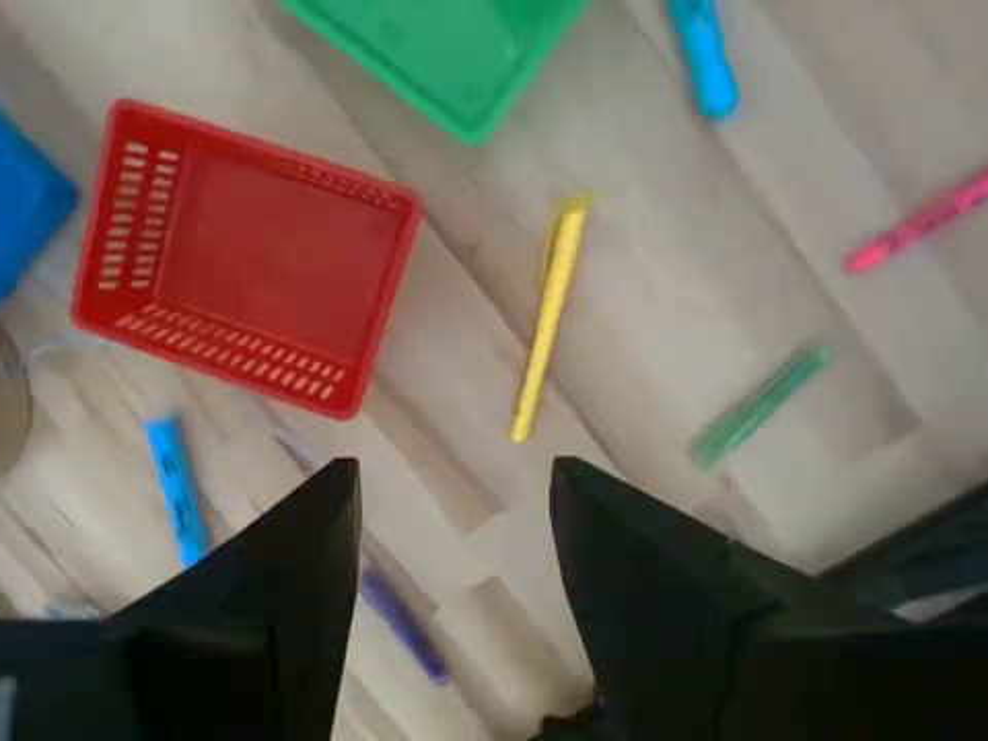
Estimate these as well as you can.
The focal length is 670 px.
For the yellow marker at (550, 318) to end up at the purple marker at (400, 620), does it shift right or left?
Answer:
left
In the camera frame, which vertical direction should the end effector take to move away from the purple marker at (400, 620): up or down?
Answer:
up
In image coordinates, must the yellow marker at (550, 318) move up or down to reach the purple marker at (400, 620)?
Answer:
down
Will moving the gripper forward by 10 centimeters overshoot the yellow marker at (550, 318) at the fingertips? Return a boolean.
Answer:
false
